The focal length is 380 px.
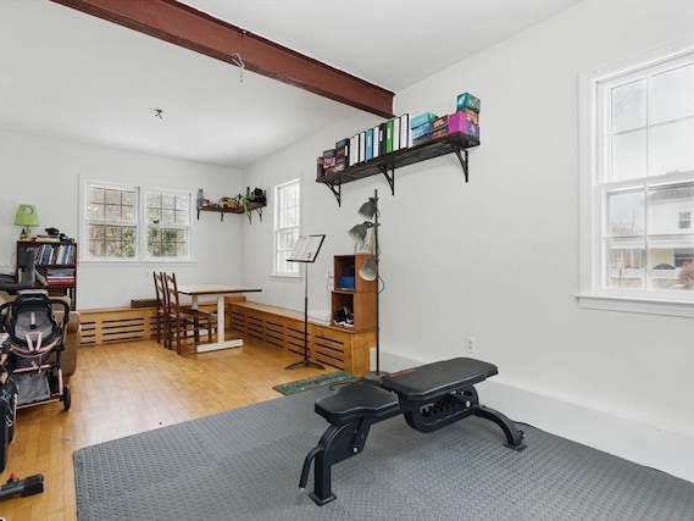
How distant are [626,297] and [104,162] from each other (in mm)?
6194

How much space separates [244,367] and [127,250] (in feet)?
10.00

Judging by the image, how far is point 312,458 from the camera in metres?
1.81

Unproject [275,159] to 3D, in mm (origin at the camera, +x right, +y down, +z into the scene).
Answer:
(-1099, -1534, 5766)

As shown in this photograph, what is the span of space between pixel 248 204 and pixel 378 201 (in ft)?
9.50

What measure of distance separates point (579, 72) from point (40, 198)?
19.9 ft

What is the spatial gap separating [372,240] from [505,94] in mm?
1727

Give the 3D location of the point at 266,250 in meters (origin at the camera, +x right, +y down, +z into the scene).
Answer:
(-1.28, -0.15, 5.98)

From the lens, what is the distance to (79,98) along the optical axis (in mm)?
3766

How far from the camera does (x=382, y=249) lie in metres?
3.93

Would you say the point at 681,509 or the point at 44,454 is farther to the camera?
the point at 44,454

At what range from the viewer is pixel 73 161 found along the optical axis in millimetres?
5149

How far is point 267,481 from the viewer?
1.96 meters

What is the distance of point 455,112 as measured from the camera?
117 inches

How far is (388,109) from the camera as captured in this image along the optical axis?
12.2ft

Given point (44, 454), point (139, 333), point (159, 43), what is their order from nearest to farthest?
point (44, 454) < point (159, 43) < point (139, 333)

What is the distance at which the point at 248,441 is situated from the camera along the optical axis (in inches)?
93.9

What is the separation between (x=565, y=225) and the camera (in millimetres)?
2569

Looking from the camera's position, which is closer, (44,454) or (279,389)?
(44,454)

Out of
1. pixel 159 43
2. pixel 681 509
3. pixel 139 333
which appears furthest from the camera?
pixel 139 333

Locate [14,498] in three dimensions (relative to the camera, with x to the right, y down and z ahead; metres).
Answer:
(-1.59, 1.14, 1.77)

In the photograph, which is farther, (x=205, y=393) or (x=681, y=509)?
(x=205, y=393)

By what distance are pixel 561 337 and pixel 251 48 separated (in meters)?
2.94
